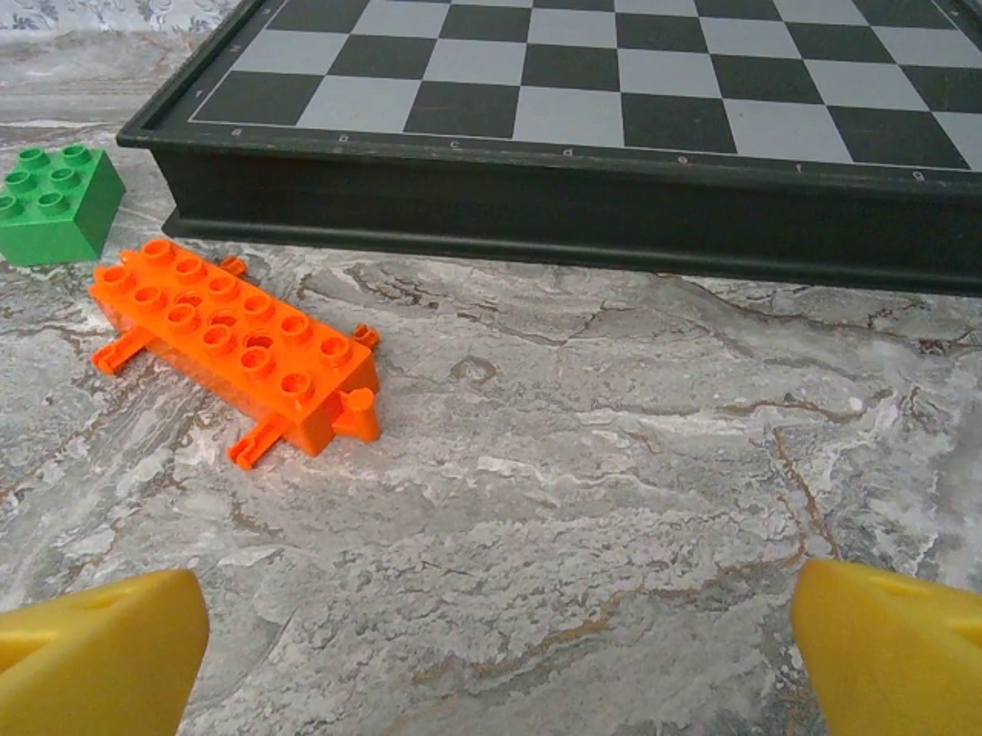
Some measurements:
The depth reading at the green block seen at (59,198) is 22cm.
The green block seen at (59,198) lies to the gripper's left.
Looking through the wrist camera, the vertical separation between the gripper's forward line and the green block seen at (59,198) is 4cm up.
